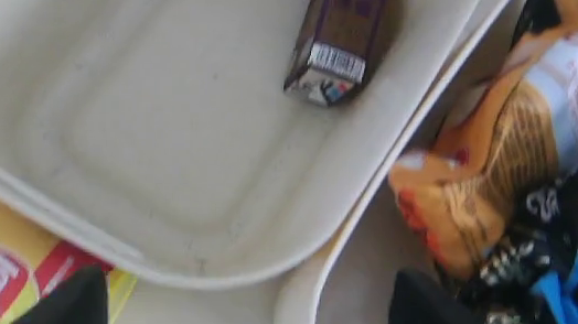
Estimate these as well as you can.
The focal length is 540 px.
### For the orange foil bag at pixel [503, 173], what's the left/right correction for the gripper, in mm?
102 millimetres to the right

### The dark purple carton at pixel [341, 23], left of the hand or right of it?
right

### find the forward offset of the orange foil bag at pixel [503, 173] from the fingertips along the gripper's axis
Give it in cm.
around 10.6 centimetres

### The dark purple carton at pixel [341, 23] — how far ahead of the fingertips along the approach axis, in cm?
around 20.3 centimetres

